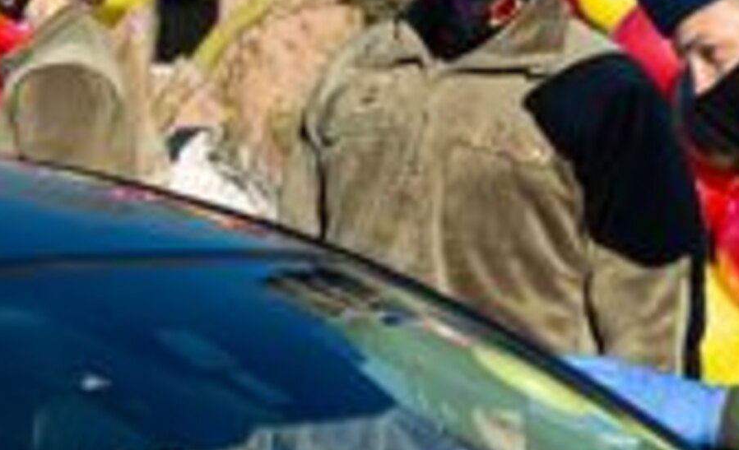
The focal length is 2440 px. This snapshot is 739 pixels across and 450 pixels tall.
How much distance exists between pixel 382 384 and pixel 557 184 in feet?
4.19

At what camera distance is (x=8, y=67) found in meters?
4.94

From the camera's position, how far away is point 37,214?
2244 mm

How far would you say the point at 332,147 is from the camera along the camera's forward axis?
12.6 ft

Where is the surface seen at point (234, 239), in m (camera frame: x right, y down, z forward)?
(-0.13, 0.01, 2.40)

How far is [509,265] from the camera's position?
3668 millimetres

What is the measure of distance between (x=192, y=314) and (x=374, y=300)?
1.05 ft

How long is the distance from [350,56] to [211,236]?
5.00 ft

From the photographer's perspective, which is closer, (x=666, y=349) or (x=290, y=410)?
(x=290, y=410)

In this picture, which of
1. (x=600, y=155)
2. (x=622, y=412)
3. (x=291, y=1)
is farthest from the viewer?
(x=291, y=1)

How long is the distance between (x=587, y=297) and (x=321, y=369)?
1.39m

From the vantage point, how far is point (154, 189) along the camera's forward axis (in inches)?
104

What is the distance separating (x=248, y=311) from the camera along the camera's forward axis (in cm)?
228

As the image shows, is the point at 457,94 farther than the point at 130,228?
Yes

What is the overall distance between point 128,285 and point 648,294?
1596 millimetres

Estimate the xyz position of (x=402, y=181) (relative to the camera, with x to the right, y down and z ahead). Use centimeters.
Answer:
(5, -7, 373)

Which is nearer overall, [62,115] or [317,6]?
[62,115]

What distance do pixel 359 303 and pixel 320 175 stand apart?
145 centimetres

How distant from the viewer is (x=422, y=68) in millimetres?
3743

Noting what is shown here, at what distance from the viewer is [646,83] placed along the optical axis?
3660 millimetres

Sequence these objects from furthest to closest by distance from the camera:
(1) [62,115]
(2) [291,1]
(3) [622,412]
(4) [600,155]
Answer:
(2) [291,1]
(1) [62,115]
(4) [600,155]
(3) [622,412]

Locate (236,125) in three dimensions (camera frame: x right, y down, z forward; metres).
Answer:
(-0.96, -0.72, 17.85)

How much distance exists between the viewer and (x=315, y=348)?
7.64 feet
